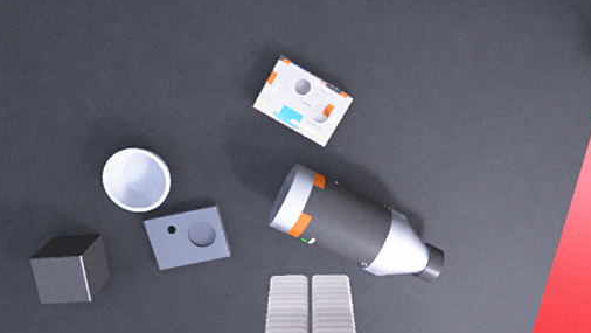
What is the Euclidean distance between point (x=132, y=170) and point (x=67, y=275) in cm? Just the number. 10.0
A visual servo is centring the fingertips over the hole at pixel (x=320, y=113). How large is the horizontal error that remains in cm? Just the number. 1.5
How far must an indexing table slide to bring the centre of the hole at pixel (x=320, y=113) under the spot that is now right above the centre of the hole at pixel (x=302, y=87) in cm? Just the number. 2.5
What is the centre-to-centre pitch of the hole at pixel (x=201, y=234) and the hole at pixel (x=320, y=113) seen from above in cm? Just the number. 14.9
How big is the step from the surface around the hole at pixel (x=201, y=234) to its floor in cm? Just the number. 0.4
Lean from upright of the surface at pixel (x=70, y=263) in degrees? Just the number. 89
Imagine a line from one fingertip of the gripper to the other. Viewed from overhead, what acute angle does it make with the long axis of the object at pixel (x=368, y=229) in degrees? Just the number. 28
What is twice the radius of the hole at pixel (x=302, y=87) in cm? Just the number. 1.3
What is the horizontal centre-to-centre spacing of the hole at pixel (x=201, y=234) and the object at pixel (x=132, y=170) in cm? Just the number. 7.2
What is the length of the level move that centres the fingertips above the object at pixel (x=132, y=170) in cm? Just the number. 14.4
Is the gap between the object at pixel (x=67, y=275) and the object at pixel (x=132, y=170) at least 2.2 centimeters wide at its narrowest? Yes
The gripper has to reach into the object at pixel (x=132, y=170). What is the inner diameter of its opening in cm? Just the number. 4.9
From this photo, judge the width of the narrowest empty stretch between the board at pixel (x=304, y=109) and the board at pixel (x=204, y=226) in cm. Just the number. 9.3
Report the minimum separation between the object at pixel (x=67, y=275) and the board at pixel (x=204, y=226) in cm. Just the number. 4.3
